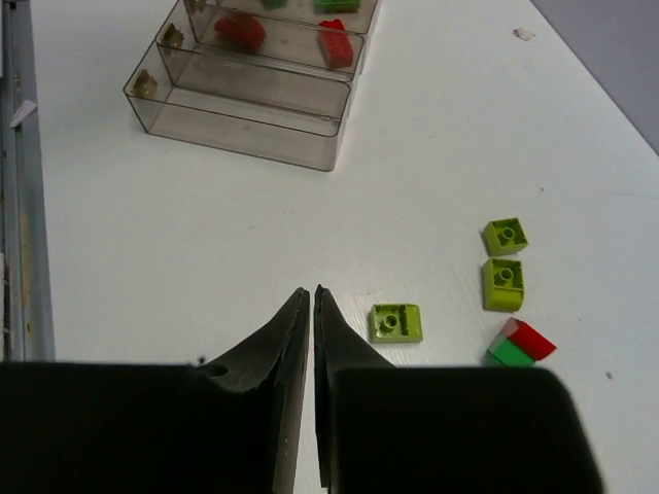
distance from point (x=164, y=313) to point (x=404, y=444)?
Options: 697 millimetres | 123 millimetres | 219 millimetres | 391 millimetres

391 millimetres

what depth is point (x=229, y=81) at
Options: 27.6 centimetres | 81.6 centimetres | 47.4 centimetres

47.4 centimetres

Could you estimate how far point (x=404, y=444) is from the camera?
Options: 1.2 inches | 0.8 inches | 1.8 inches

1.2 inches

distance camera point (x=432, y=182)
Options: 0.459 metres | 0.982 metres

0.459 metres

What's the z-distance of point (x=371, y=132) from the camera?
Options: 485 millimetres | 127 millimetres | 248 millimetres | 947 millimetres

485 millimetres

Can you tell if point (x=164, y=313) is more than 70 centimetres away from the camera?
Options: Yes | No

No

